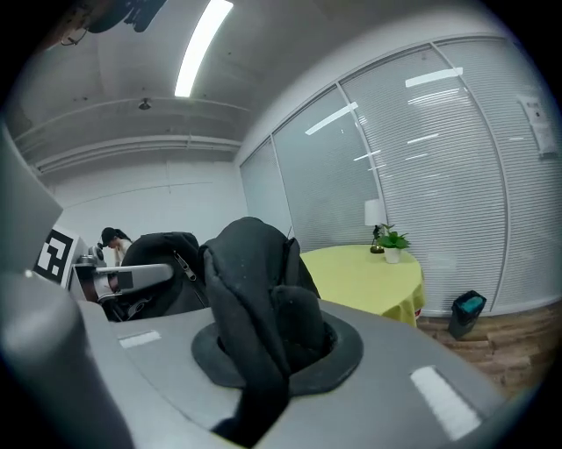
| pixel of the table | (369,271) |
